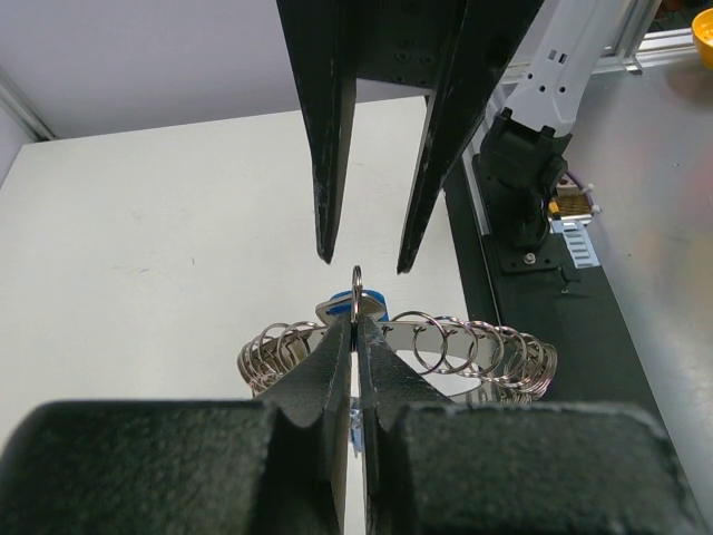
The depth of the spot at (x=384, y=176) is 24.7 inches.
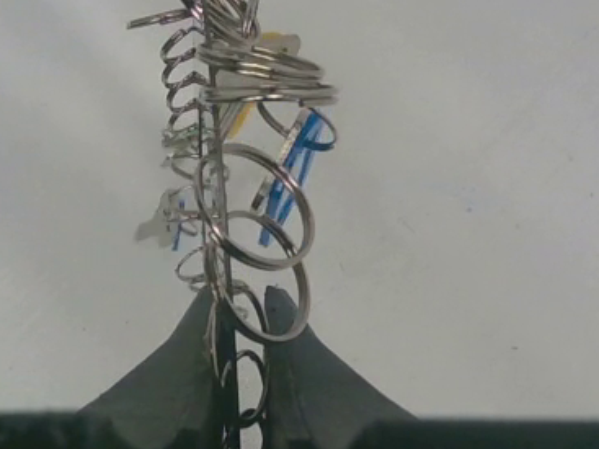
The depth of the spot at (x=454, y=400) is 12.9 inches.
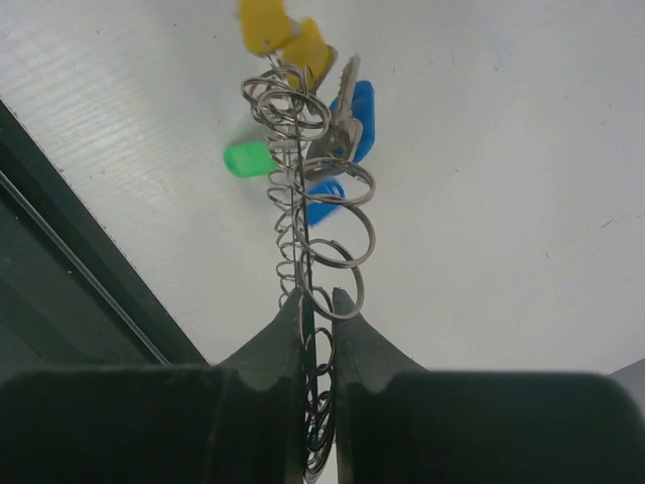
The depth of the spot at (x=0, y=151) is 9.0 inches.
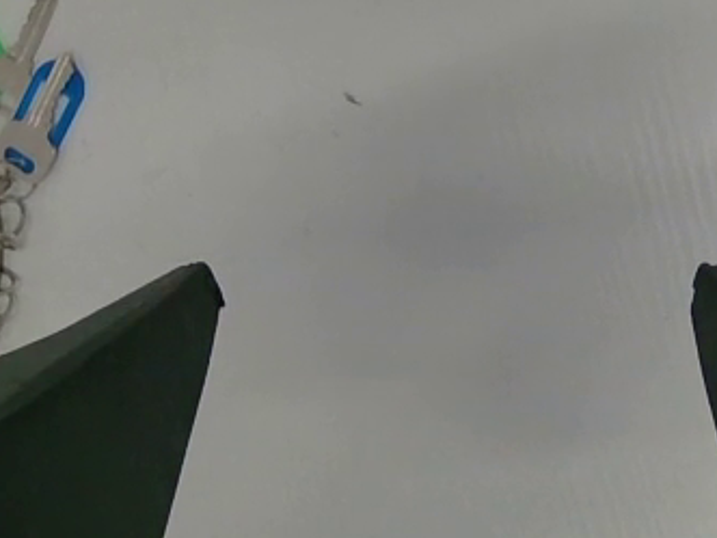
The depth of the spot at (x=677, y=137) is 10.2 inches.
